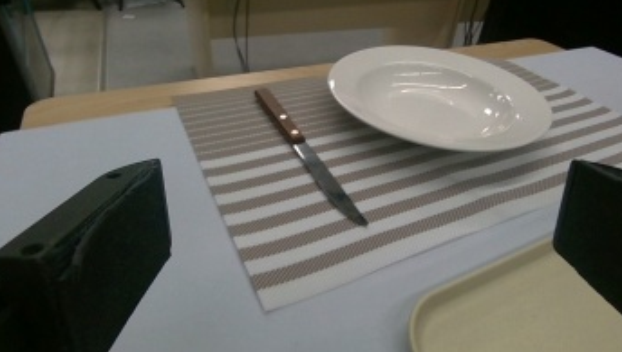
### Give the 3D distance separating the surface at (404, 307) and the surface at (599, 103). Give it in centimetres.
40.9 centimetres

### Would you say the surface at (125, 18) or the surface at (299, 304) is farther from the camera?
The surface at (125, 18)

### Is the surface at (481, 71) or is the surface at (420, 219) the farther one from the camera?
The surface at (481, 71)

### Distance of the surface at (353, 255) from the lens? Give it in centimetres.
25.5 centimetres

